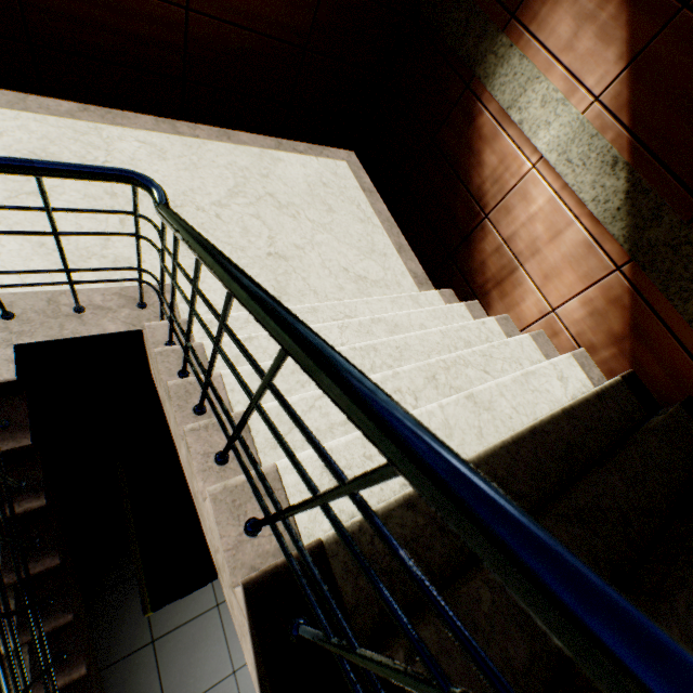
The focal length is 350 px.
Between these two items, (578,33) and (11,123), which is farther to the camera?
(11,123)

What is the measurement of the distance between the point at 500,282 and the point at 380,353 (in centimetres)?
155

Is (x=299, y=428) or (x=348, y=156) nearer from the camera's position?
(x=299, y=428)

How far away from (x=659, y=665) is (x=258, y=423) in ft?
4.48

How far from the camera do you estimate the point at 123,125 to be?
2932 millimetres

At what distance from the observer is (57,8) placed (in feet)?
7.69

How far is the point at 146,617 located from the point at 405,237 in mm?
4237

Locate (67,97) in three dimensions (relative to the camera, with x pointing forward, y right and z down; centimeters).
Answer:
(278, -224, -199)

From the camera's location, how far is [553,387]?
2.18m

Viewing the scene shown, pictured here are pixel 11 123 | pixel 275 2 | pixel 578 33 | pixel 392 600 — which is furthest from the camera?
pixel 275 2

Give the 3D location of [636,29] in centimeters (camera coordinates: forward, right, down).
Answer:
(207, 173, -189)

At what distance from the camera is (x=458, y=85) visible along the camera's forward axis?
10.0 feet

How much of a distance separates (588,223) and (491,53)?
160 cm

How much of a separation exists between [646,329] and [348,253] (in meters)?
2.36

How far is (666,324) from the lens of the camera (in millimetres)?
2180

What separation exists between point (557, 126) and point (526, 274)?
105cm

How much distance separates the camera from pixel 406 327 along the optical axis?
2.66 metres

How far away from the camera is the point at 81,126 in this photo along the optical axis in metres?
2.74

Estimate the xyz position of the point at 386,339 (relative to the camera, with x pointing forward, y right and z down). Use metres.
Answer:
(2.26, 0.26, -0.05)

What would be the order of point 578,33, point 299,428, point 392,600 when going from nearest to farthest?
point 392,600, point 299,428, point 578,33

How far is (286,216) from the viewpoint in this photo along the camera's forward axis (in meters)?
3.24

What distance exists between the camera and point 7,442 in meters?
1.76

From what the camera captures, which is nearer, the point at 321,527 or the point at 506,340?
the point at 321,527
